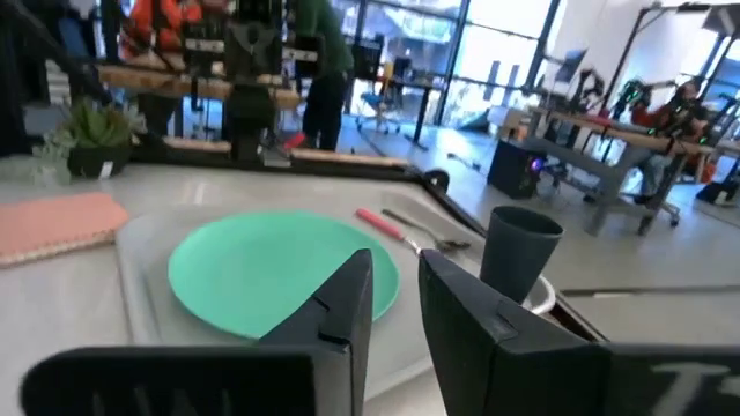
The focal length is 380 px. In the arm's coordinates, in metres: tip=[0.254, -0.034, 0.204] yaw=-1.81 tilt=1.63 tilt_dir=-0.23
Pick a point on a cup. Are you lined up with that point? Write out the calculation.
Cup: pixel (518, 251)
Going straight down, the gripper lands: below the picture
Error right in the picture ≈ 0.163 m
Error up in the picture ≈ 0.267 m
Picture right, in the arm's axes = (cos(yaw), sin(yaw)) = (cos(-1.81), sin(-1.81)) = (-0.237, -0.972)
Picture up, in the arm's axes = (-sin(yaw), cos(yaw)) = (0.972, -0.237)
Move = error right * picture right + error up * picture up = 0.163 * (-0.237, -0.972) + 0.267 * (0.972, -0.237) = (0.221, -0.222) m
New position = tip + move = (0.254, -0.034) + (0.221, -0.222) = (0.475, -0.256) m
Length of the move = sqrt(0.221^2 + (-0.222)^2) = 0.313 m
Lined up (within 0.02 m)? 0.313 >= 0.02, so no
